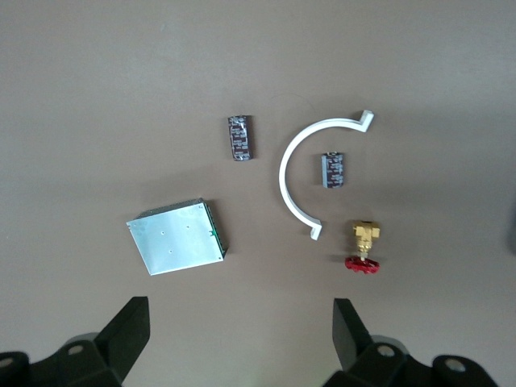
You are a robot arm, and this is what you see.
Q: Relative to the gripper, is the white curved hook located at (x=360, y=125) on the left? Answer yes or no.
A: No.
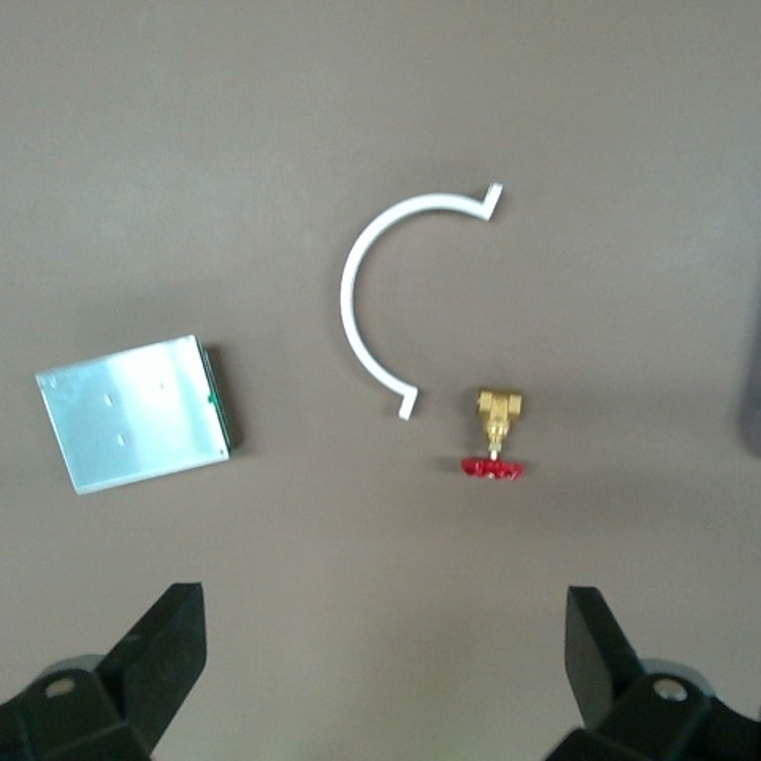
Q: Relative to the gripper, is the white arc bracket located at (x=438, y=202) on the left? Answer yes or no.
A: No.
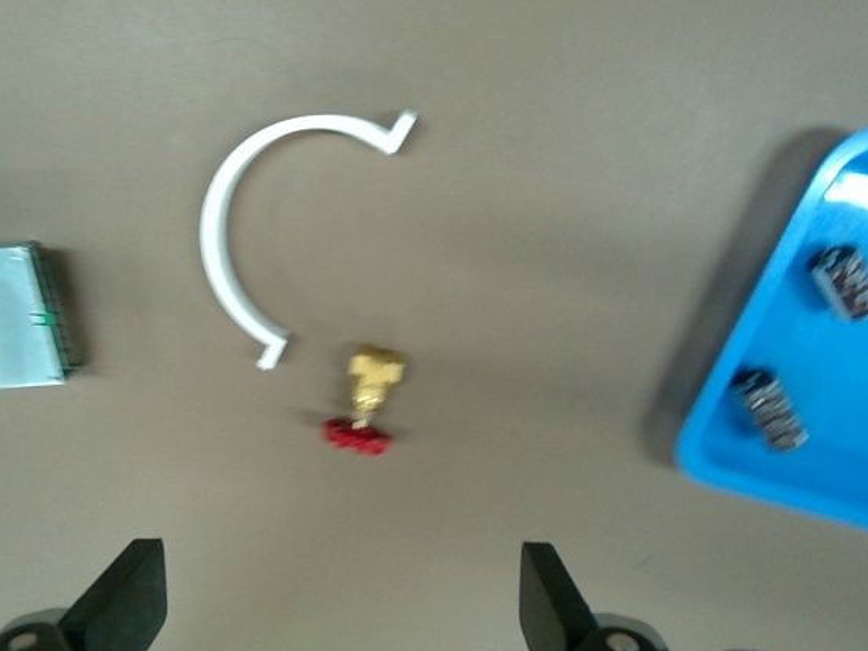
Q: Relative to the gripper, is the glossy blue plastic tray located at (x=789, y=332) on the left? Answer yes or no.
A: No.
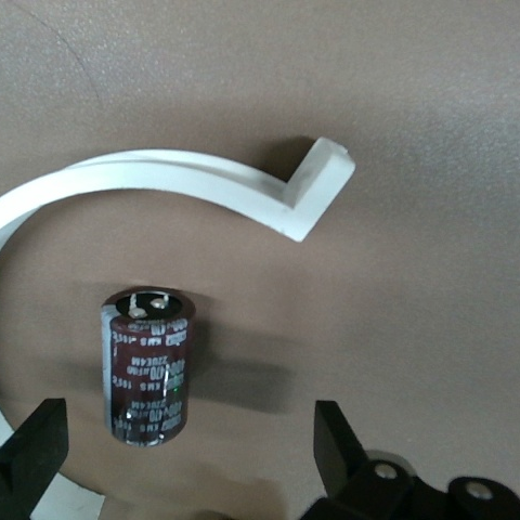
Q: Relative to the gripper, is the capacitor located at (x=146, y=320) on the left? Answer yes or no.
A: Yes.
